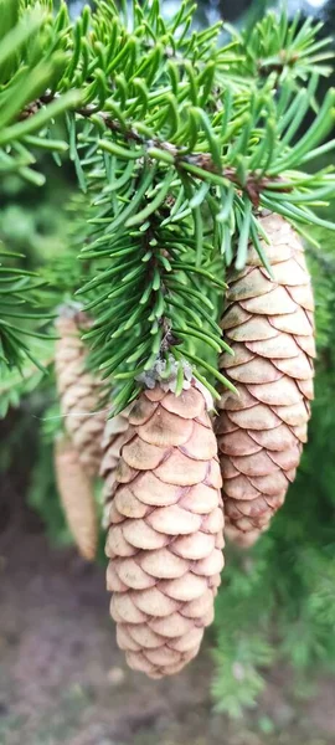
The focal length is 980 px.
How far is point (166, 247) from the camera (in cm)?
22.2
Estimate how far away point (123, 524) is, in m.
0.23
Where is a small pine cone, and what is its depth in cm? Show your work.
Position in the image: (266, 381)
Edge pixels: (248, 543), (281, 217)
Apparent size = sqrt((281 - 248)^2 + (543 - 217)^2) = 328 px
Actual size: about 7.6 cm
Distance = focal length * actual size / apparent size = 980 * 7.6 / 328 = 22.7 cm
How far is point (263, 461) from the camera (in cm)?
22.7
